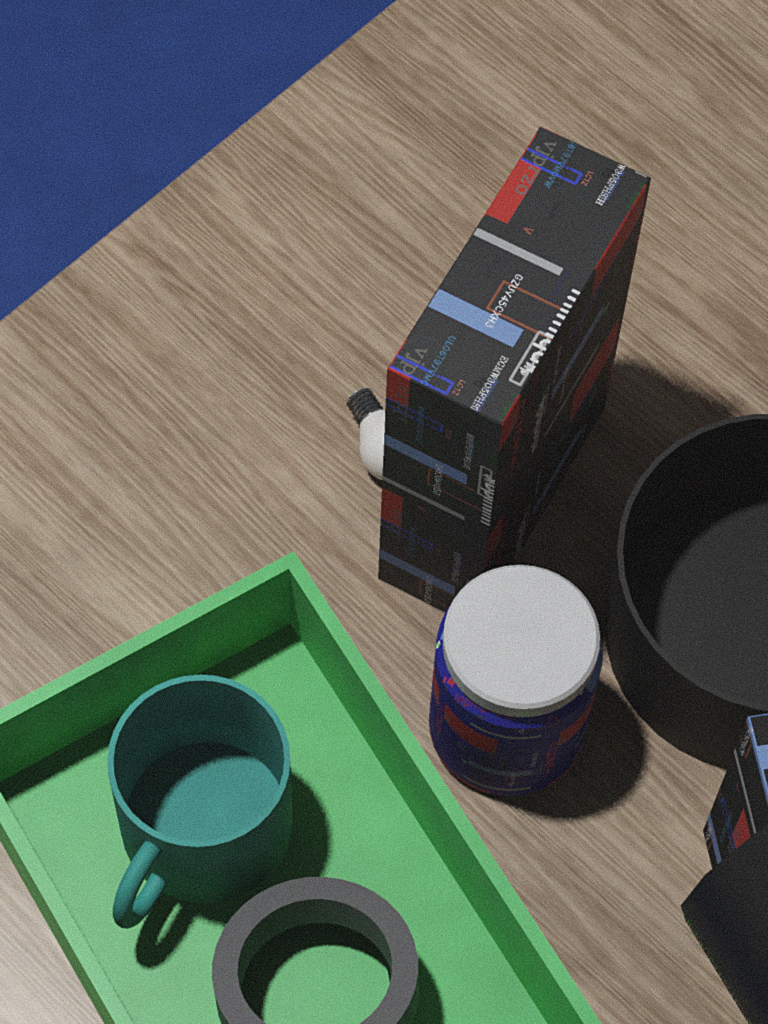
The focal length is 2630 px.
**Find the depth of the point at (722, 630).
(A) 1.43 meters (B) 0.66 meters**
A

**I'm trying to tell which is farther from the camera, the point at (479, 97) or the jar @ (514, 680).
(A) the point at (479, 97) (B) the jar @ (514, 680)**
A

**Ranking the box @ (506, 369) and the point at (214, 399) by distance from the camera, which comes out farther?
(A) the point at (214, 399) (B) the box @ (506, 369)**
A

**What's the depth of the mug @ (198, 790) in this frame?
(A) 0.75 meters (B) 1.38 meters**
B

**How far back from the lens is the point at (299, 631)?
(A) 1.42 meters (B) 2.69 meters (C) 0.75 meters (D) 0.39 meters**
A

**How far off is the point at (205, 1018) from whoever took this picture?
(A) 1.33 meters (B) 2.68 meters**
A

**I'm trying to tell which is farther from the camera, the point at (409, 355) or the point at (382, 359).
(A) the point at (382, 359) (B) the point at (409, 355)**
A

